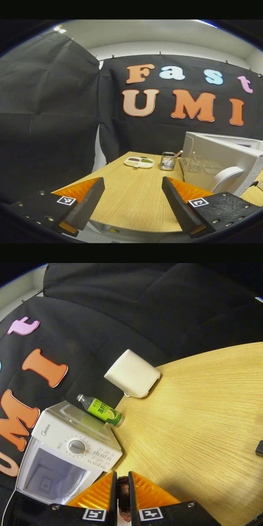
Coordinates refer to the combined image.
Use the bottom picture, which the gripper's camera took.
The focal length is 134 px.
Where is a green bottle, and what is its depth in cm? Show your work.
Location: (101, 410)
Opposite edges: (77, 397), (120, 421)
Size in pixels = √((120 − 77)² + (421 − 397)²) = 49 px
Physical size ≈ 18.8 cm
Distance from the camera = focal length × physical size ÷ size in pixels = 134 × 18.8 ÷ 49 = 51.4 cm
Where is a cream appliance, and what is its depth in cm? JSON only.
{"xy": [132, 373], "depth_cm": 38.5}
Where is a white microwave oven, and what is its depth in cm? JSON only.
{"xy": [69, 452], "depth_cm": 28.6}
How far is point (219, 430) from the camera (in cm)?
14.4
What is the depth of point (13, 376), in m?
0.602
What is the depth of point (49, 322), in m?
0.582
